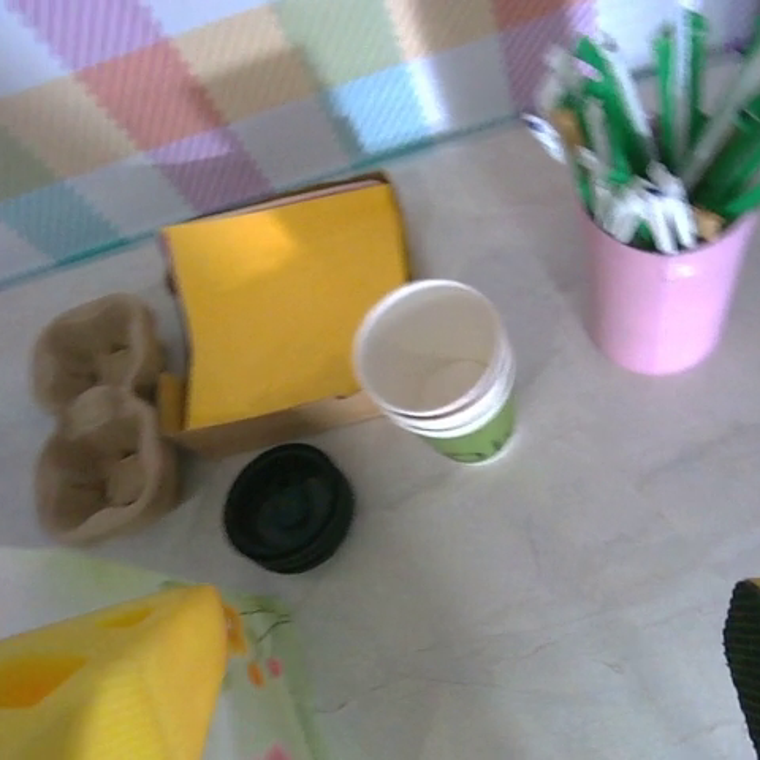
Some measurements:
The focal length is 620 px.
### The lidless green-banded paper cup is on the left or the right of the end effector?
Left

### Could you estimate how far the round black plastic lid is from the fingertips of the gripper?
0.394 meters

### how far till the fingertips are even with the lidless green-banded paper cup
0.333 meters

